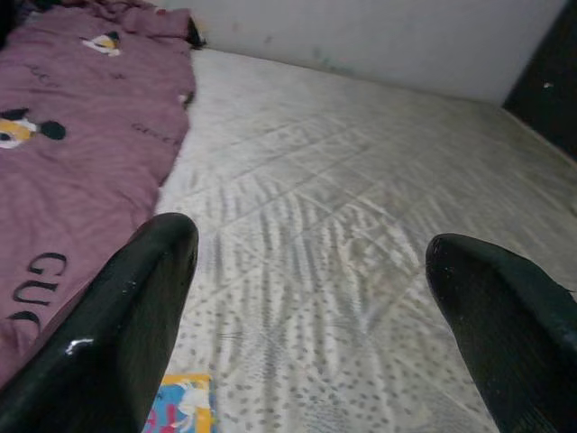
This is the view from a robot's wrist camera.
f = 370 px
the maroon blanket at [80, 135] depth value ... 66 cm
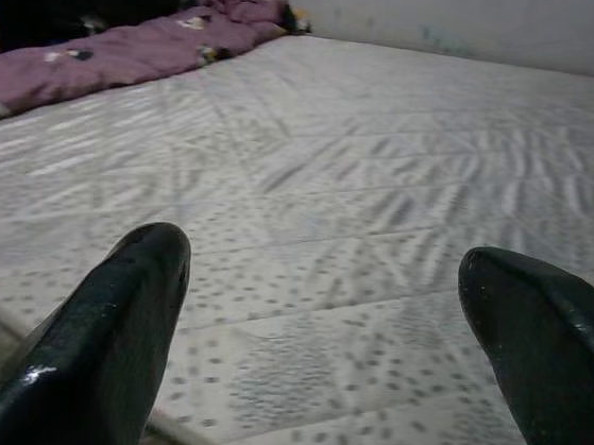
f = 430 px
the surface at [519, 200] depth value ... 56 cm
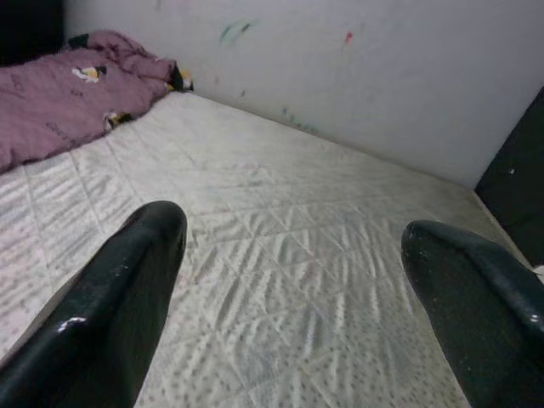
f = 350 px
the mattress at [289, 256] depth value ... 73 cm
